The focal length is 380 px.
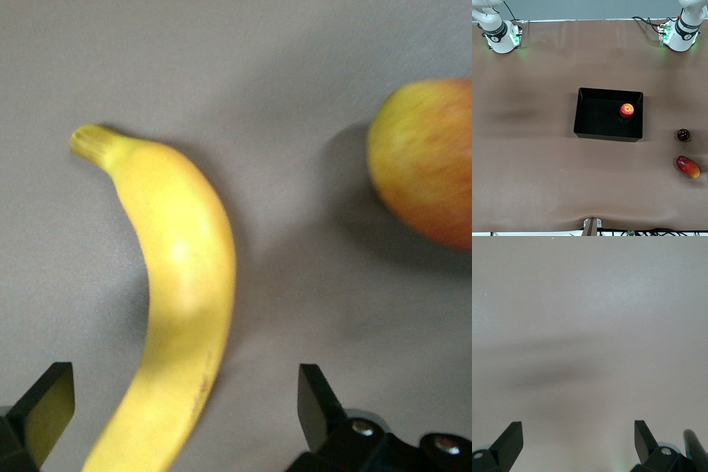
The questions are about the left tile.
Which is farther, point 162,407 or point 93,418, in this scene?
point 93,418

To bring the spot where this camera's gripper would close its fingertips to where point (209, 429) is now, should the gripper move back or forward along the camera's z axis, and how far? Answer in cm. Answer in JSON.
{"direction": "forward", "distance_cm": 3.5}

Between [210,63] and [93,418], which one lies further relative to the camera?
[93,418]

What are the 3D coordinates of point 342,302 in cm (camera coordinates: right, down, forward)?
(5.0, 3.1, 18.3)

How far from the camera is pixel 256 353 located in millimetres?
190

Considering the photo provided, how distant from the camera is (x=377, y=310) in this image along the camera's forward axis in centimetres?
18.2

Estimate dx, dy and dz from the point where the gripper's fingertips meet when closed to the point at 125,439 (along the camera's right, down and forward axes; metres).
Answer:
(-0.028, 0.027, 0.003)

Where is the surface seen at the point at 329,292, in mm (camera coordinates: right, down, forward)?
(44, 27, 183)

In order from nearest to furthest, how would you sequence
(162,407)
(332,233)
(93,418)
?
(162,407)
(332,233)
(93,418)

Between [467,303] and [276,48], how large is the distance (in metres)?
0.14

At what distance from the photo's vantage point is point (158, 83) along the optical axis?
178 mm

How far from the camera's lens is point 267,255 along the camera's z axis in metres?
0.18

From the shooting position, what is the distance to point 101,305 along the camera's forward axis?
19.4cm

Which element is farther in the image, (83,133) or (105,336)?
(105,336)

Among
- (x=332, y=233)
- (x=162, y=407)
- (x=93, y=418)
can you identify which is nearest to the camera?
(x=162, y=407)

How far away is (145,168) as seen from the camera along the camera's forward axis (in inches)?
6.16

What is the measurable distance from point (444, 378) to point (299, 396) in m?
0.08

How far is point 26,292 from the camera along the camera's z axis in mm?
197

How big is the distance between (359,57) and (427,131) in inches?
2.33

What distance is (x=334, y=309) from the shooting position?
0.18m

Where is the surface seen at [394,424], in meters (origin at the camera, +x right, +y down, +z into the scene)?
(0.076, 0.091, 0.188)

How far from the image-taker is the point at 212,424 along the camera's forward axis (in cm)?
19.7

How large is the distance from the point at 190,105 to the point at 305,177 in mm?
63

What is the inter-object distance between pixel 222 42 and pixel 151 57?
0.112 feet

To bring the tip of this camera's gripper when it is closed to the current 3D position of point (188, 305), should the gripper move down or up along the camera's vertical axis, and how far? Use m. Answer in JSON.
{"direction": "up", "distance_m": 0.037}

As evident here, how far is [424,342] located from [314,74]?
0.13 m

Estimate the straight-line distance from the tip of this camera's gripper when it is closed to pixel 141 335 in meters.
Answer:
0.04
